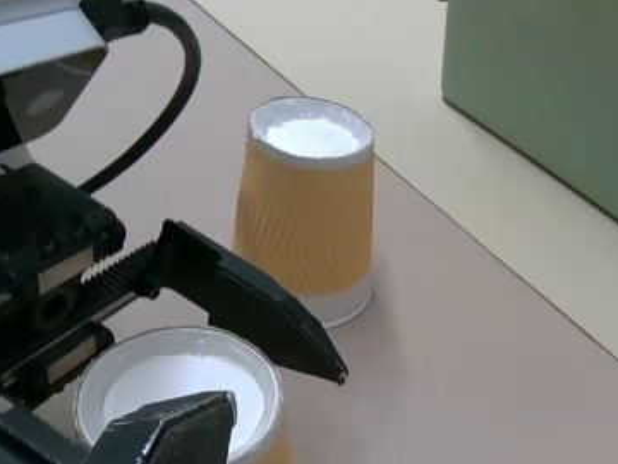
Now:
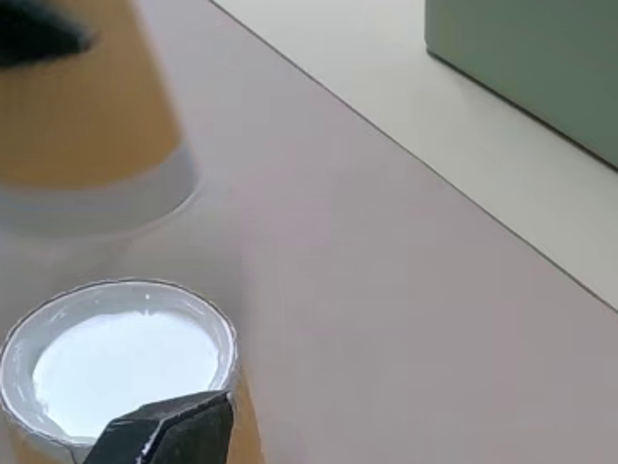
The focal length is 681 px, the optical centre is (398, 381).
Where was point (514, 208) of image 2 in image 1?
[520, 254]
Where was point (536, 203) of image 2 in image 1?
[541, 250]
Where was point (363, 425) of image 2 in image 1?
[378, 454]
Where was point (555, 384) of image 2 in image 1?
[554, 422]
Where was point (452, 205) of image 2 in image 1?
[463, 249]
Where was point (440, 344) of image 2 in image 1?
[449, 381]
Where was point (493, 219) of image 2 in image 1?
[501, 263]
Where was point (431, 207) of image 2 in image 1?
[444, 250]
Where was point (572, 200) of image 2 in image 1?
[574, 248]
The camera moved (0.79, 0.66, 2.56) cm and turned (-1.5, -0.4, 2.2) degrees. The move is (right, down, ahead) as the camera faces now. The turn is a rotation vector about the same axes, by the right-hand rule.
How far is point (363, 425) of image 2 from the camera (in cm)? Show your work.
Match in image 1: (378, 454)
Lens distortion: small
Without the rotation = (378, 454) rotated by (1.5, 0.4, -2.2) degrees = (385, 437)
Shift in x = 385 - 363 = 22 px
Pixels from centre = 385 - 398 = -13 px
Depth = (focal length * move right - pixels from centre * move ahead) / shift = (681 * 0.79 - (-13) * 2.56) / 22 = (537.99 - (-33.28)) / 22 = 571.27 / 22 = 26.0 cm
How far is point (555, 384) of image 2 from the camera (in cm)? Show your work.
Match in image 1: (554, 422)
Lens distortion: small
Without the rotation = (554, 422) rotated by (1.5, 0.4, -2.2) degrees = (560, 398)
Shift in y = 398 - 384 = 14 px
Pixels from centre = 398 - 381 = 17 px
Depth = (focal length * move down - pixels from centre * move ahead) / shift = (681 * 0.66 - 17 * 2.56) / 14 = (449.46 - 43.52) / 14 = 405.94 / 14 = 29.0 cm
